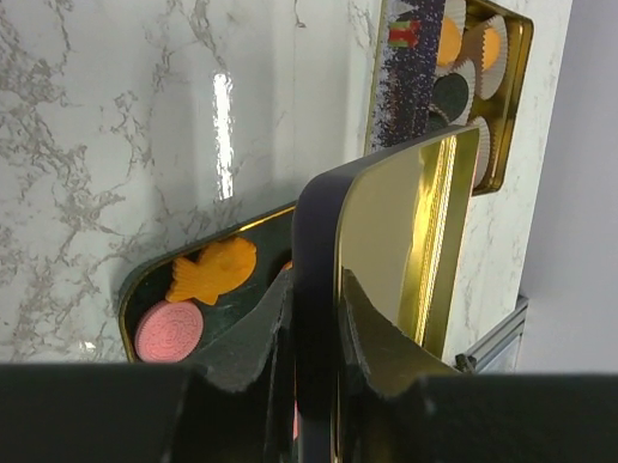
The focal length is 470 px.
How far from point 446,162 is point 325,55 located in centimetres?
13.6

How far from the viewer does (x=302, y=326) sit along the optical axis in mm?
118

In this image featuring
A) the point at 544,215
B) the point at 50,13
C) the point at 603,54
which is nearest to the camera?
the point at 50,13

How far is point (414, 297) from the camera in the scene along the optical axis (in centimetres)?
26.6

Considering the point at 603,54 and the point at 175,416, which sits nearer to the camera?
the point at 175,416

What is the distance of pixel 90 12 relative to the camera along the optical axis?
0.725ft

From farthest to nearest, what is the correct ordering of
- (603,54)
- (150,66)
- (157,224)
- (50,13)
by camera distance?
1. (603,54)
2. (157,224)
3. (150,66)
4. (50,13)

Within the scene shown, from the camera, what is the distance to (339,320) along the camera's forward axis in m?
0.108

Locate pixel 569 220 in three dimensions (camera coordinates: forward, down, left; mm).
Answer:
(745, -17, -422)

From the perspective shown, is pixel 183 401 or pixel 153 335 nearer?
pixel 183 401

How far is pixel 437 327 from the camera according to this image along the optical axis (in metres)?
0.290

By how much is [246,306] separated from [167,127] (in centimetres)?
14.3

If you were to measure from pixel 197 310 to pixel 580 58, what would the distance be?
0.671 meters

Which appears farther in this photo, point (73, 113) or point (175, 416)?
point (73, 113)

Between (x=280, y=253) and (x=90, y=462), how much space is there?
32.2 cm

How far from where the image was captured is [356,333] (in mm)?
90

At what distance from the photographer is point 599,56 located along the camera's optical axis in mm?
652

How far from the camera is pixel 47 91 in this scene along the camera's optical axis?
21.8cm

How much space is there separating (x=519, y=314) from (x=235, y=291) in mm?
655

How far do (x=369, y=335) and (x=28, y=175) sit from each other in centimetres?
20.4

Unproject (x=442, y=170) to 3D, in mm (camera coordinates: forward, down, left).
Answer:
(253, -33, -73)

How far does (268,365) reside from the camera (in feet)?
0.247

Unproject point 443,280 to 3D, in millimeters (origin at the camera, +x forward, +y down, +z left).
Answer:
(284, 30, -82)
